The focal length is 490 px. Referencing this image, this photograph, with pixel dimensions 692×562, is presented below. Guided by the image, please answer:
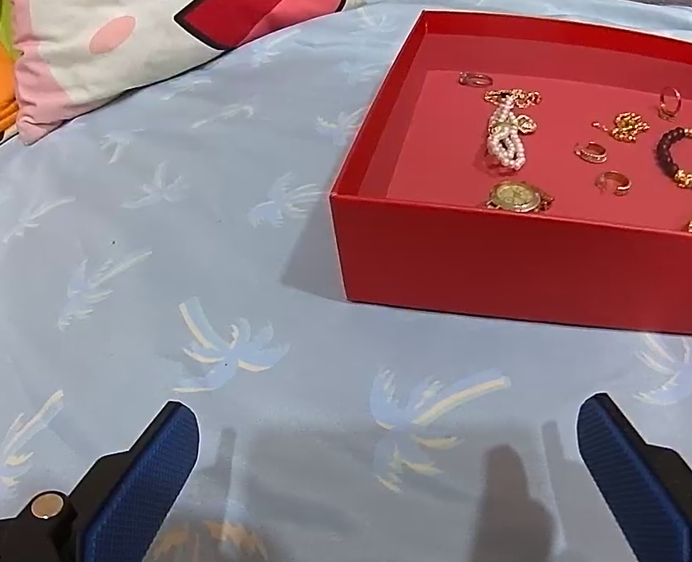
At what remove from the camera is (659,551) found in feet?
0.20

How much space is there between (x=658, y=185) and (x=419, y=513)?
21.1 centimetres

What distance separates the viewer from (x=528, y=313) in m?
0.17

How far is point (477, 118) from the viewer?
0.28 metres

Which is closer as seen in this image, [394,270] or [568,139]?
[394,270]

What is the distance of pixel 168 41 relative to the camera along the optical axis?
0.36 metres

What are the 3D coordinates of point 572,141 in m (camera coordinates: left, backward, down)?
(-0.133, -0.255, -0.082)

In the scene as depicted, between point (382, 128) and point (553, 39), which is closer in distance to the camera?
point (382, 128)

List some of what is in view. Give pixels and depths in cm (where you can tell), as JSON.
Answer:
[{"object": "shallow red box", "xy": [612, 284], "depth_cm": 14.5}, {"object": "pearl bracelet", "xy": [505, 141]}, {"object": "gold watch", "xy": [516, 196], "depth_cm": 19.9}]

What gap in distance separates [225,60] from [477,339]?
0.35m

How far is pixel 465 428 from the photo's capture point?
14.4cm

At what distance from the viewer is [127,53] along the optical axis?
1.138ft

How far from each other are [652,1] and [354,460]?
525mm

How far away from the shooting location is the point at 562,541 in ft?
0.37

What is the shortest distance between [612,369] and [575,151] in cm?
14.7

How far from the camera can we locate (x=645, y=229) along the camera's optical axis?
126 mm

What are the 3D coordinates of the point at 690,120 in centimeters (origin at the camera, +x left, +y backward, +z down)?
(-24.2, -26.4, -11.2)

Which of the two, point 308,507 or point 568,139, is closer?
point 308,507
